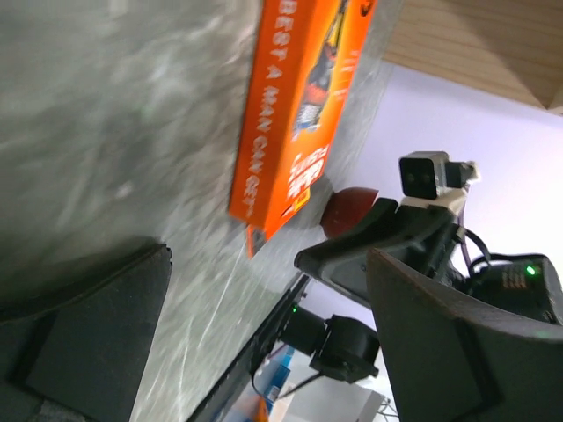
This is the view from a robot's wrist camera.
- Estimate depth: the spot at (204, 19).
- 11.5 centimeters.
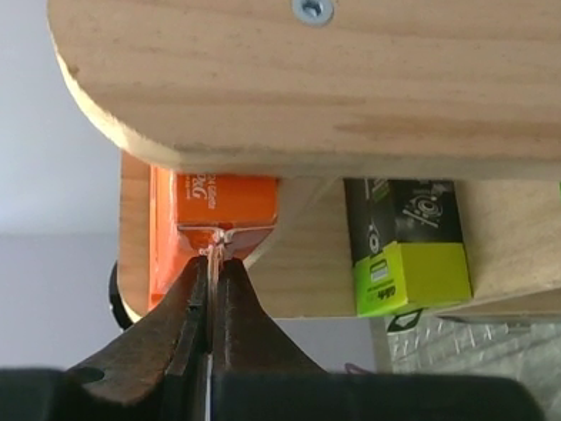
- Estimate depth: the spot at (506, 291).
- 39.7 centimeters.
